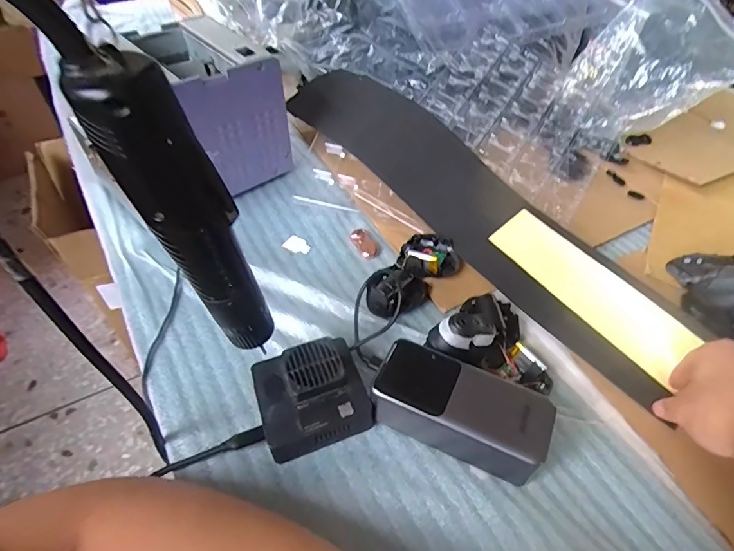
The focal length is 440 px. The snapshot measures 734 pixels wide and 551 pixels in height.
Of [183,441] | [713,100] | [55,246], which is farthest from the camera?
[55,246]

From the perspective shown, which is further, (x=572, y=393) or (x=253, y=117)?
(x=253, y=117)

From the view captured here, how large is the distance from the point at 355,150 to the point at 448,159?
4.56 inches

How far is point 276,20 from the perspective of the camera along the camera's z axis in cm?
76.3

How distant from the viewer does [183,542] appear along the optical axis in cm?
25.1

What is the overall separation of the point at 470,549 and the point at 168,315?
319 millimetres

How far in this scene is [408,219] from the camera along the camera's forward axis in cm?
49.7

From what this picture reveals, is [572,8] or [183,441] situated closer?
[183,441]

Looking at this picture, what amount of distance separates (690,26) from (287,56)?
59.1 centimetres

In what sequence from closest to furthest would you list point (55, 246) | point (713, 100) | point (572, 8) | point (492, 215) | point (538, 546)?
1. point (538, 546)
2. point (492, 215)
3. point (572, 8)
4. point (713, 100)
5. point (55, 246)

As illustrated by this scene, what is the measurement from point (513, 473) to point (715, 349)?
17.5cm

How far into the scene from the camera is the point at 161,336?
410 millimetres

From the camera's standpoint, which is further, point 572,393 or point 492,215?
point 492,215

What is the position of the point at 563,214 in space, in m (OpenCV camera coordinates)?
(0.231, -0.072, 0.498)

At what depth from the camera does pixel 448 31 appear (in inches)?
25.67

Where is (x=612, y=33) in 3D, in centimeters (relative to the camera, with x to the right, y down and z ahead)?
(36.4, -35.8, 62.1)

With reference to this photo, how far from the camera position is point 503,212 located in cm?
47.4

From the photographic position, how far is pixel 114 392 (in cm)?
125.0

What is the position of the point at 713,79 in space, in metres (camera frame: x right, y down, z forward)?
(0.455, -0.257, 0.537)

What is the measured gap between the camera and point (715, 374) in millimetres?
274

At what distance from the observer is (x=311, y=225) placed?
507 mm

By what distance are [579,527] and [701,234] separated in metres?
0.417

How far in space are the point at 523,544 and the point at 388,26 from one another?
0.708m
